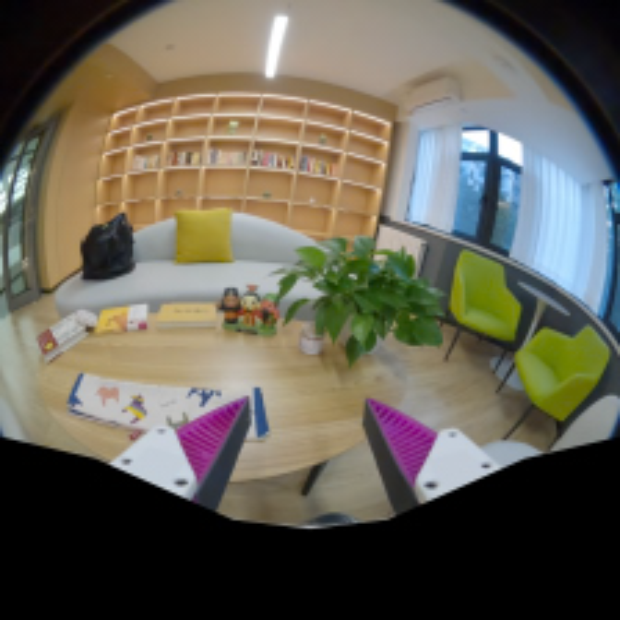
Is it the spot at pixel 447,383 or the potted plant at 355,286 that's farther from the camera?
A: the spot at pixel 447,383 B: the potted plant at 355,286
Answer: A
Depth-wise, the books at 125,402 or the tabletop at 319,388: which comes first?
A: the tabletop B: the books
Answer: B
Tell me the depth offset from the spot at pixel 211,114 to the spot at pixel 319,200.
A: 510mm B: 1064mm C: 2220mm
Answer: B
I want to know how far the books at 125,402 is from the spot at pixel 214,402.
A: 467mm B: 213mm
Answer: B
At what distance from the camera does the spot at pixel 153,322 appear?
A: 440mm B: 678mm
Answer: B
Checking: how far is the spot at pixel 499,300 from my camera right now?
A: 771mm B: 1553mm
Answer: B
